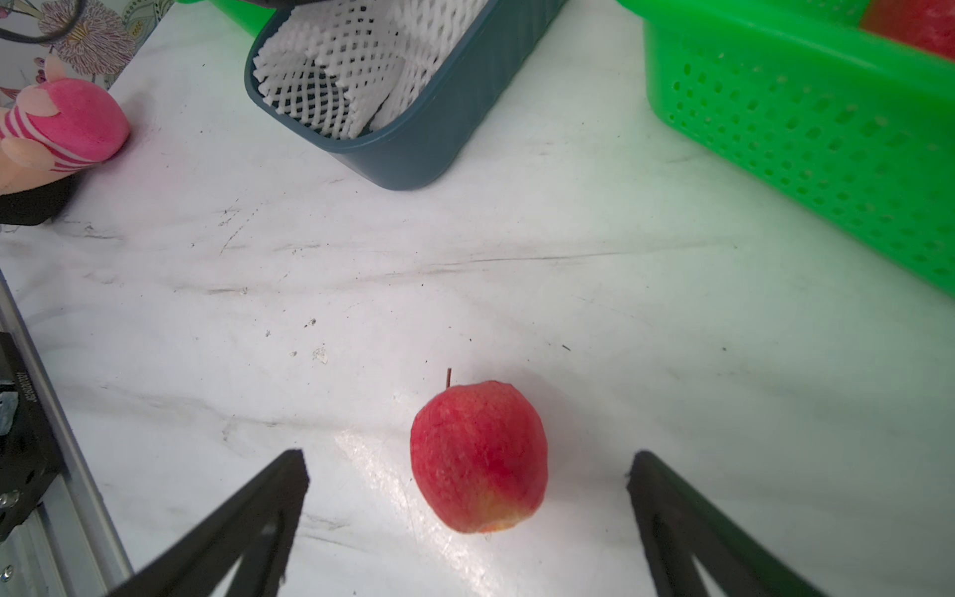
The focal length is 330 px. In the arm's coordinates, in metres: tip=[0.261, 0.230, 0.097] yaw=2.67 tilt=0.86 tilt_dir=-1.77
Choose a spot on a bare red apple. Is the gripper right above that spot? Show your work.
Bare red apple: pixel (479, 442)
Spot straight below the gripper: (494, 464)
Error right in the picture ~ -0.005 m
Error up in the picture ~ 0.006 m
Picture right, in the arm's axes = (cos(yaw), sin(yaw)) = (cos(2.67), sin(2.67)) = (-0.891, 0.454)
Picture up, in the arm's axes = (-sin(yaw), cos(yaw)) = (-0.454, -0.891)
Move = error right * picture right + error up * picture up = -0.005 * (-0.891, 0.454) + 0.006 * (-0.454, -0.891) = (0.002, -0.008) m
Target = tip + move = (0.261, 0.230) + (0.002, -0.008) = (0.263, 0.222) m
Distance to move = sqrt(0.002**2 + (-0.008)**2) = 0.008 m
Lined up (within 0.02 m)? 0.008 < 0.02, so yes
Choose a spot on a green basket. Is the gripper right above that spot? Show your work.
Green basket: pixel (820, 104)
Spot straight below the gripper: (494, 464)
Error right in the picture ~ 0.119 m
Error up in the picture ~ 0.106 m
Picture right, in the arm's axes = (cos(yaw), sin(yaw)) = (cos(2.67), sin(2.67)) = (-0.891, 0.454)
Picture up, in the arm's axes = (-sin(yaw), cos(yaw)) = (-0.454, -0.891)
Move = error right * picture right + error up * picture up = 0.119 * (-0.891, 0.454) + 0.106 * (-0.454, -0.891) = (-0.154, -0.040) m
Target = tip + move = (0.261, 0.230) + (-0.154, -0.040) = (0.107, 0.190) m
Distance to move = sqrt((-0.154)**2 + (-0.040)**2) = 0.159 m
Lined up (within 0.02 m)? 0.159 >= 0.02, so no
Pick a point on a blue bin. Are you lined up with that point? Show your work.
Blue bin: pixel (399, 156)
Spot straight below the gripper: (494, 464)
Error right in the picture ~ -0.053 m
Error up in the picture ~ 0.146 m
Picture right, in the arm's axes = (cos(yaw), sin(yaw)) = (cos(2.67), sin(2.67)) = (-0.891, 0.454)
Picture up, in the arm's axes = (-sin(yaw), cos(yaw)) = (-0.454, -0.891)
Move = error right * picture right + error up * picture up = -0.053 * (-0.891, 0.454) + 0.146 * (-0.454, -0.891) = (-0.019, -0.154) m
Target = tip + move = (0.261, 0.230) + (-0.019, -0.154) = (0.242, 0.076) m
Distance to move = sqrt((-0.019)**2 + (-0.154)**2) = 0.155 m
Lined up (within 0.02 m)? 0.155 >= 0.02, so no
